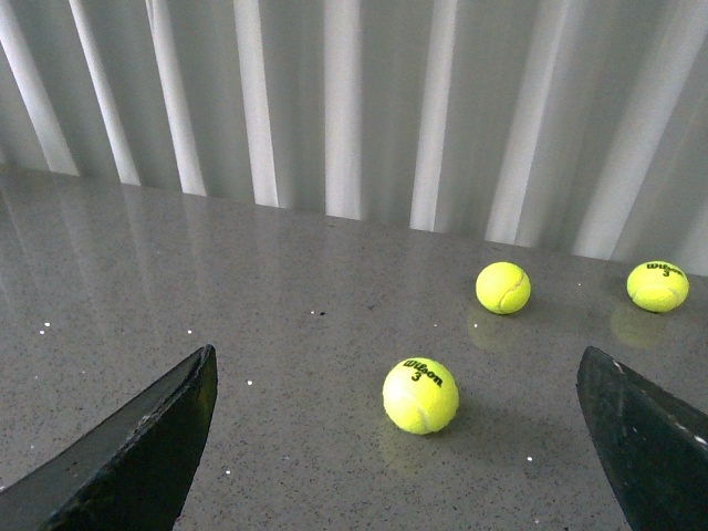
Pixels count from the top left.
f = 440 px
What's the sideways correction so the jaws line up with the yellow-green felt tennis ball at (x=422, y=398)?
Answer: right by 2.0 inches
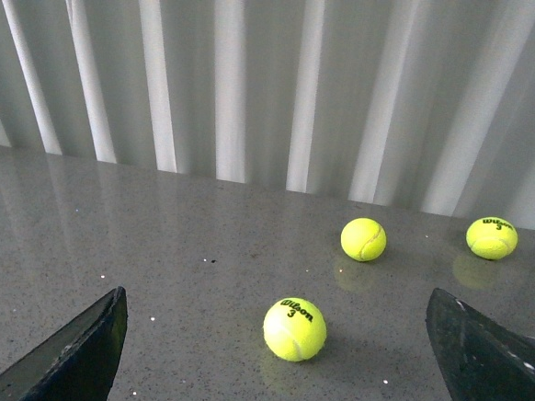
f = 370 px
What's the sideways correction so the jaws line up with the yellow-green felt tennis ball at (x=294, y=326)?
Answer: right by 1.8 inches
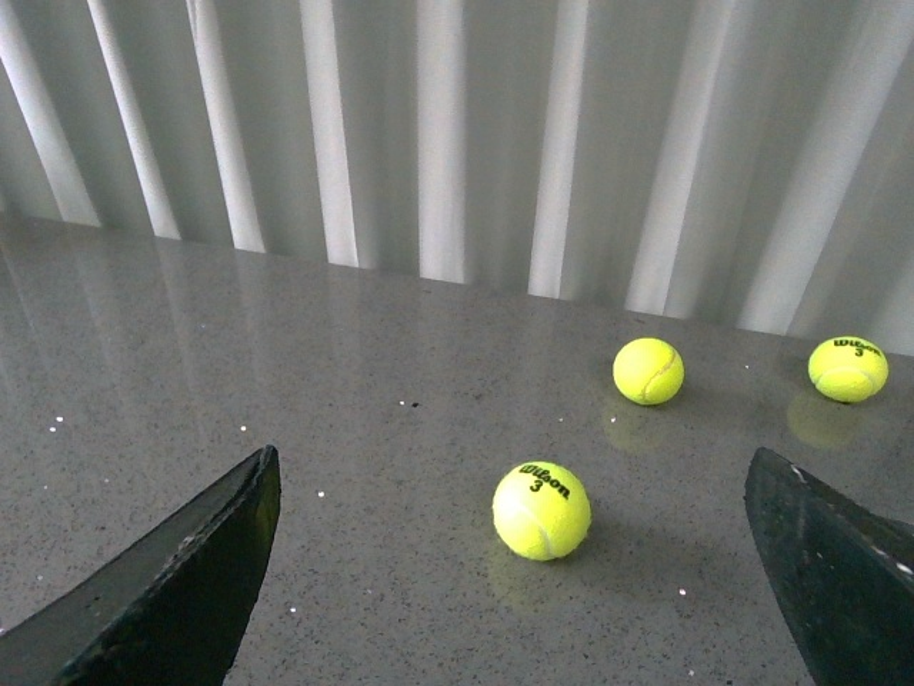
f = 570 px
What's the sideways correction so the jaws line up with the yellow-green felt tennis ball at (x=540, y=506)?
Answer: right by 1.9 inches
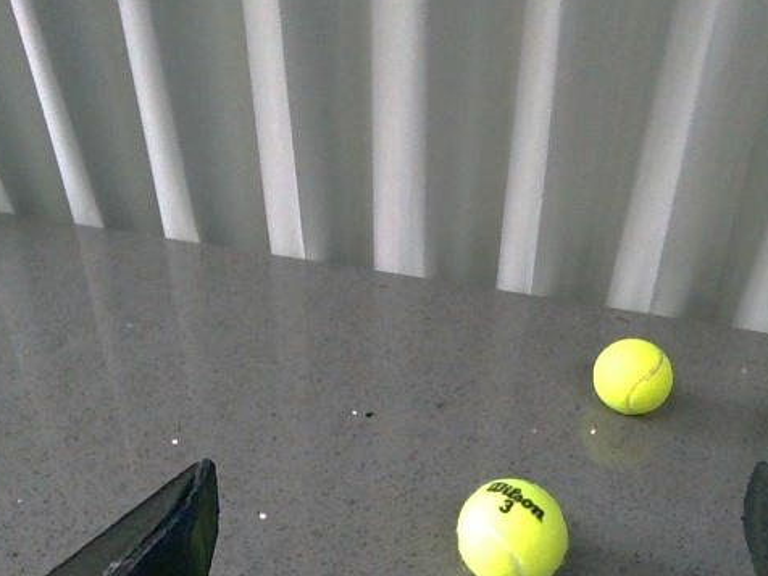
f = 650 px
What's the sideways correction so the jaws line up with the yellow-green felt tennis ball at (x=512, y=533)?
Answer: right by 1.8 inches
